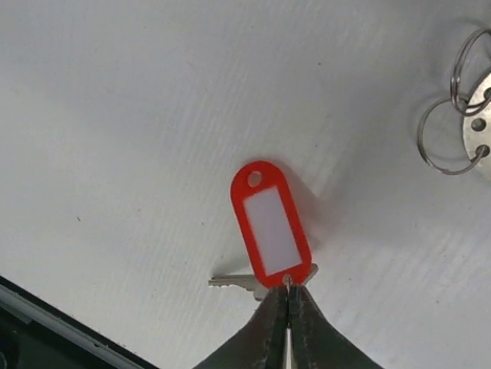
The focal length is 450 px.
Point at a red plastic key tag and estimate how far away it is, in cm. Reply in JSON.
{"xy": [264, 208], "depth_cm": 16.6}
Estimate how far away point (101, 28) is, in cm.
16.2
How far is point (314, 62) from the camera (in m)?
0.147
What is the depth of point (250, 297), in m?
0.196
